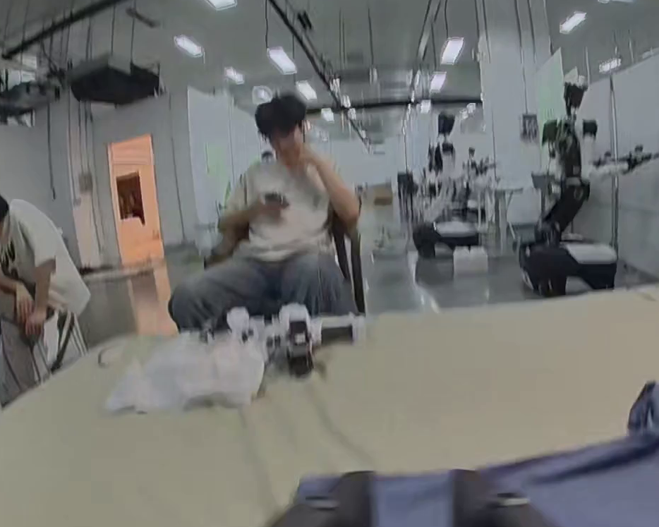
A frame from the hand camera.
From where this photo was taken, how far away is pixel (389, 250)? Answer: About 188.9 in
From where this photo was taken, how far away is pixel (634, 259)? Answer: About 107.0 in
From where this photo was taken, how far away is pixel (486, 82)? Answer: About 212.7 in
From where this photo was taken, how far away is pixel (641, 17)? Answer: About 200.1 in
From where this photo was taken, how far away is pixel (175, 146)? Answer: About 270.5 in
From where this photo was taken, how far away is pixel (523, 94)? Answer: About 207.0 in
